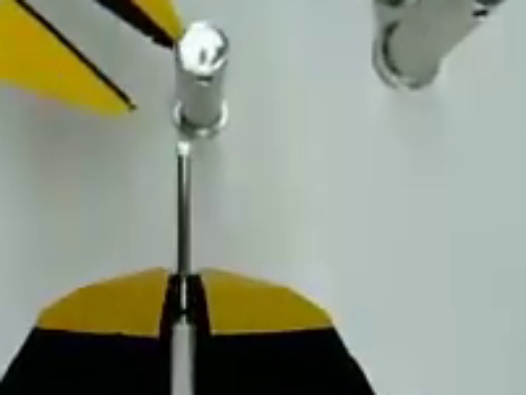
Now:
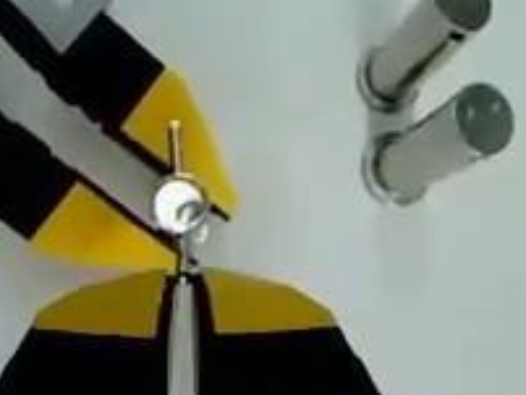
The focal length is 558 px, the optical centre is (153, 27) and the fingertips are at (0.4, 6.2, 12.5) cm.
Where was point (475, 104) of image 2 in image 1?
out of view
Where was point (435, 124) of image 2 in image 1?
out of view
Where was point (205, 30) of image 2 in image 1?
out of view
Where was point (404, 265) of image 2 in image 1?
[417, 146]
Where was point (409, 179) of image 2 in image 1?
[418, 55]
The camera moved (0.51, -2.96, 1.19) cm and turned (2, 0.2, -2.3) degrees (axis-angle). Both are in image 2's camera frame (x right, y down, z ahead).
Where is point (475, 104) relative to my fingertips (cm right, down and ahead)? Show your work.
Same point in image 1: out of view, so can't triangulate
Depth by eye ≈ 12.5 cm
Right of the camera ≈ 8.3 cm
Down from the camera ≈ 2.0 cm
From the fingertips = (right, down, depth) - fingertips = (8.3, 2.0, 12.5) - (0.4, 6.2, 12.5) = (7.9, -4.2, 0.0) cm
Is that point where the fingertips would close? no
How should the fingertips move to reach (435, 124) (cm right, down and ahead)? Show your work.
Same point in image 1: out of view, so can't triangulate
Depth by eye ≈ 13.7 cm
Right of the camera ≈ 7.7 cm
Down from the camera ≈ 2.6 cm
From the fingertips = (right, down, depth) - fingertips = (7.7, 2.6, 13.7) - (0.4, 6.2, 12.5) = (7.3, -3.6, 1.2) cm
Is that point where the fingertips would close? no
